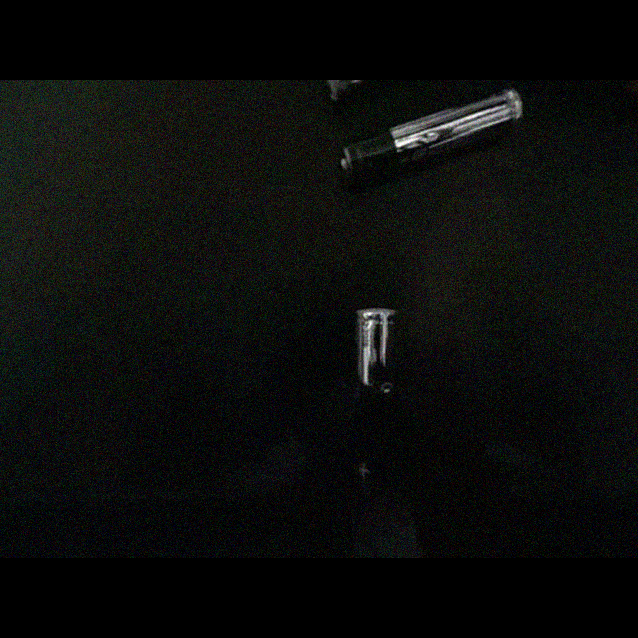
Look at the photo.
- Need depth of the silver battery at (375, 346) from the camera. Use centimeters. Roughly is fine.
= 9
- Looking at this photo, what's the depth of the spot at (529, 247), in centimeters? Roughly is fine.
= 9
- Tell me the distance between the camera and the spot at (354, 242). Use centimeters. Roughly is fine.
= 9
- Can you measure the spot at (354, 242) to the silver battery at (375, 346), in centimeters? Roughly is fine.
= 2
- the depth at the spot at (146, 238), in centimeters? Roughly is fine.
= 9
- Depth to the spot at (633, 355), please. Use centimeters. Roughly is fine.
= 9
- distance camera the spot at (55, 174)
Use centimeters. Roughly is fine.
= 10
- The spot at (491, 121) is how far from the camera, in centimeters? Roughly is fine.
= 9
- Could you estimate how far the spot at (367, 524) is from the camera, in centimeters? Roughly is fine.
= 9
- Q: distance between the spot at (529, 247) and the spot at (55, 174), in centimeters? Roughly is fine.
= 10
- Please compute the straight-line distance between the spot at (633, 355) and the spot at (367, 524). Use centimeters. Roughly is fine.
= 7
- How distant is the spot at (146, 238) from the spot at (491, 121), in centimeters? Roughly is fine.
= 8
